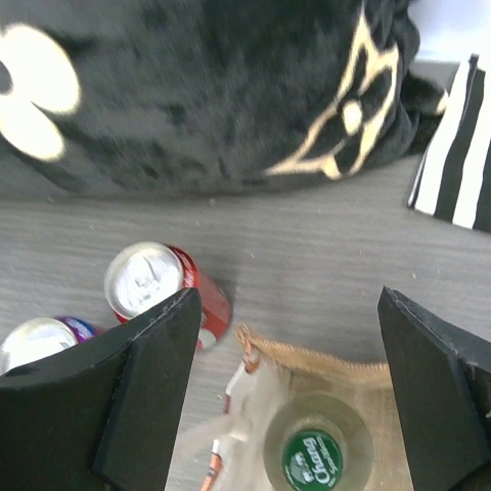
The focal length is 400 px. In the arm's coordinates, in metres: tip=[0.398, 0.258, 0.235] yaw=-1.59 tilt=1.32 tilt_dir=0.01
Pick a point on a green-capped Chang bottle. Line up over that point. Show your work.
Green-capped Chang bottle: pixel (318, 440)
Where the gripper would land: (317, 375)
Offset right in the picture ≈ 0.008 m
Offset up in the picture ≈ -0.049 m
Picture right, in the arm's axes = (cos(yaw), sin(yaw)) = (cos(-1.59), sin(-1.59)) = (-0.019, -1.000)
Picture up, in the arm's axes = (-sin(yaw), cos(yaw)) = (1.000, -0.019)
Move = offset right × picture right + offset up × picture up = 0.008 × (-0.019, -1.000) + (-0.049) × (1.000, -0.019) = (-0.049, -0.007) m
Goal = tip + move = (0.398, 0.258) + (-0.049, -0.007) = (0.349, 0.251) m
Length of the move = √((-0.049)² + (-0.007)²) = 0.049 m
Lined up before moving (within 0.02 m)? 0.049 ≥ 0.02, so no
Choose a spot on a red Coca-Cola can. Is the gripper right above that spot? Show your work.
Red Coca-Cola can: pixel (148, 271)
Where the gripper would land: (317, 375)
Offset right in the picture ≈ -0.108 m
Offset up in the picture ≈ 0.055 m
Picture right, in the arm's axes = (cos(yaw), sin(yaw)) = (cos(-1.59), sin(-1.59)) = (-0.019, -1.000)
Picture up, in the arm's axes = (-sin(yaw), cos(yaw)) = (1.000, -0.019)
Move = offset right × picture right + offset up × picture up = -0.108 × (-0.019, -1.000) + 0.055 × (1.000, -0.019) = (0.057, 0.107) m
Goal = tip + move = (0.398, 0.258) + (0.057, 0.107) = (0.455, 0.365) m
Length of the move = √(0.057² + 0.107²) = 0.121 m
Lined up (within 0.02 m)? 0.121 ≥ 0.02, so no
